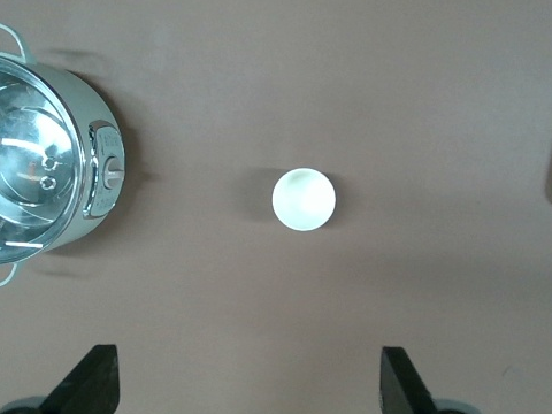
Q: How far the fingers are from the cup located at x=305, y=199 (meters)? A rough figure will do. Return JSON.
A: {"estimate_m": 0.40}
